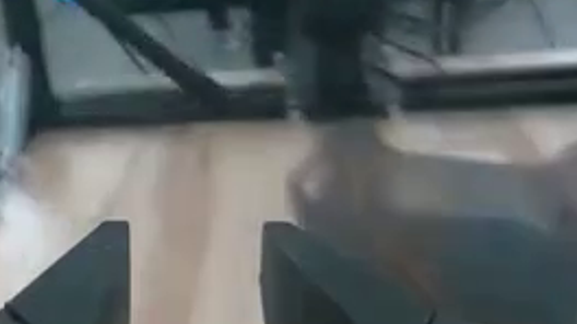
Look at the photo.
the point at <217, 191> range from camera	0.694 m
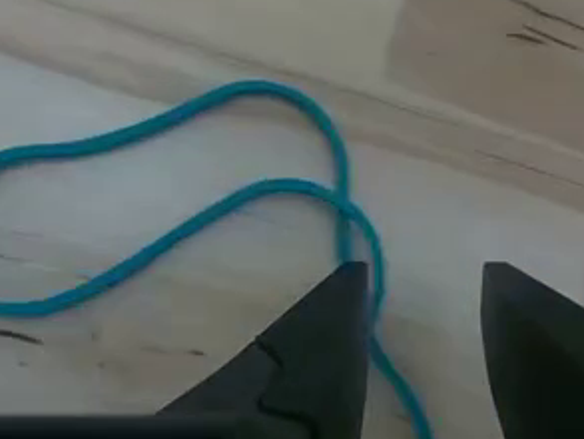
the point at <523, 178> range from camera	0.131 m
